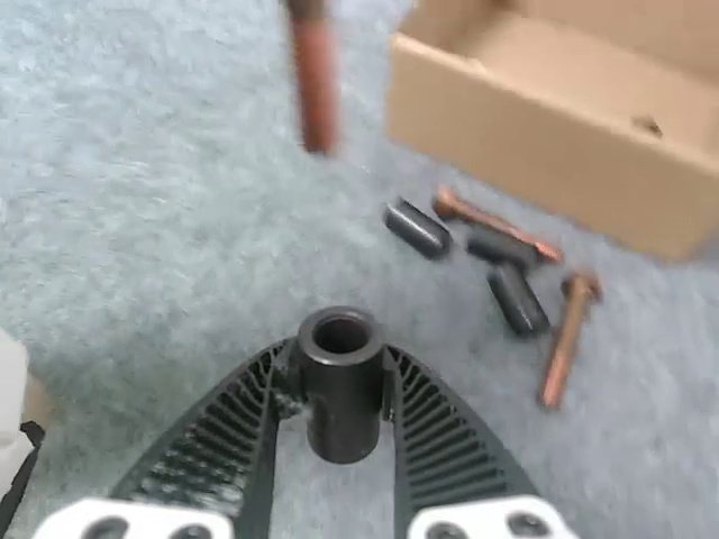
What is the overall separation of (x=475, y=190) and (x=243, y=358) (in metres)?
0.167

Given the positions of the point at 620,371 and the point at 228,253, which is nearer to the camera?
the point at 620,371

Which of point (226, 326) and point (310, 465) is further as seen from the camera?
point (226, 326)

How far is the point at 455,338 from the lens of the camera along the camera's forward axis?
0.835 feet

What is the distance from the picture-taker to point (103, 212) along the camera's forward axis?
0.921 feet

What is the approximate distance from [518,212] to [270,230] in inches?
5.70

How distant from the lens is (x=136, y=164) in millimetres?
302

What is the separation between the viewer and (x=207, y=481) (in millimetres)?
84

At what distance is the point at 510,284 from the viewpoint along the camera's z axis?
0.254 metres

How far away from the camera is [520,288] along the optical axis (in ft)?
0.830

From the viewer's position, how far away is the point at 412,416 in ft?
0.335

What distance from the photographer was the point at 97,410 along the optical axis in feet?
0.737

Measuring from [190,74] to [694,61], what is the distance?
14.04 inches

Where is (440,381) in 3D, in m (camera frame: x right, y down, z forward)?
(0.015, 0.024, 0.111)

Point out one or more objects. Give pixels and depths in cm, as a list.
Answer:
- black cylindrical sleeve (339, 393): 11.6 cm

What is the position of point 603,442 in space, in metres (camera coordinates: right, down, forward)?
(0.106, 0.079, 0.231)

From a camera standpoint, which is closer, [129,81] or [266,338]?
[266,338]

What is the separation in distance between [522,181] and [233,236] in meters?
0.165
